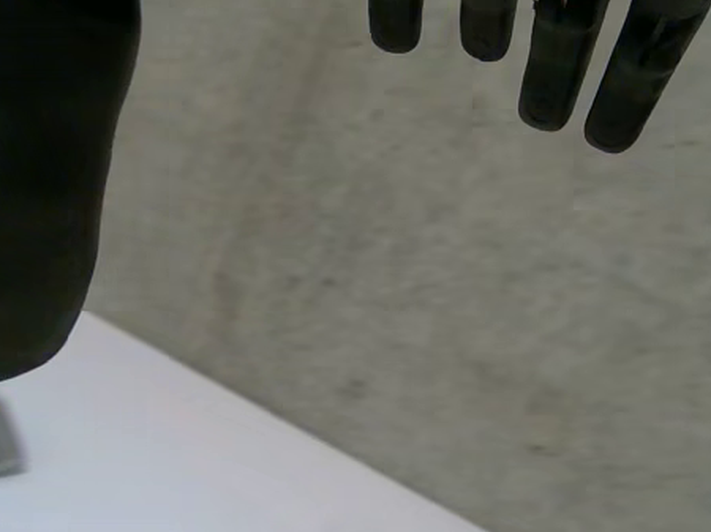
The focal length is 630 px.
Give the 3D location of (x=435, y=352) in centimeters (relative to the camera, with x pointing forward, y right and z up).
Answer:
(66.5, 8.6, -9.3)

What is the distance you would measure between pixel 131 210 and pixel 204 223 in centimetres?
9.5

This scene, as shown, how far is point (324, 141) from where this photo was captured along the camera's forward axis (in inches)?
26.64

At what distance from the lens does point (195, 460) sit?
58.8 cm

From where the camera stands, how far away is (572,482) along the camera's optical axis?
63.9cm

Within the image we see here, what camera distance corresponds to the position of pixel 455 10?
0.63 m

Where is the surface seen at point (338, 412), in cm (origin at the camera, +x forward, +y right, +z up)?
(69.7, -1.8, -16.5)

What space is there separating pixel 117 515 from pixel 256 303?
0.924 ft

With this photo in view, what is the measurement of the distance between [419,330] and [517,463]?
0.17m

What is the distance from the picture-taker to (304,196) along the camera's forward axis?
68.7 centimetres

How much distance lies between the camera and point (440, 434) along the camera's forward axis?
2.198ft

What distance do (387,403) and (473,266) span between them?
0.18 m

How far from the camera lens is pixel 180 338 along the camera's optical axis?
73.9 centimetres

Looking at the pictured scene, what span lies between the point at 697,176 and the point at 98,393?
0.62m

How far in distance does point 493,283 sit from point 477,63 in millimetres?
224

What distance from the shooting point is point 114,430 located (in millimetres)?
579

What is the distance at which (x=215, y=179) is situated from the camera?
28.02 inches

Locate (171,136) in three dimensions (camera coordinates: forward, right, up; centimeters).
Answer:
(72.1, -21.1, 14.9)
